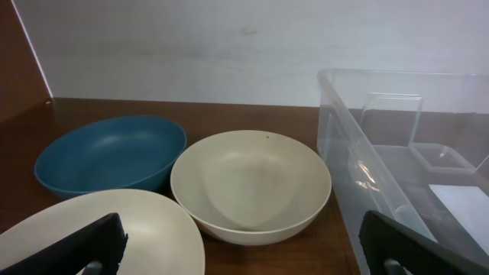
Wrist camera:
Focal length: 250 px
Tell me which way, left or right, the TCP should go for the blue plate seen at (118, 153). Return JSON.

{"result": "left"}

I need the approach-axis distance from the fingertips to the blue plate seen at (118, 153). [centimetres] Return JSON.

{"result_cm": 30}

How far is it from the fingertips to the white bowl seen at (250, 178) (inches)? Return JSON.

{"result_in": 11}

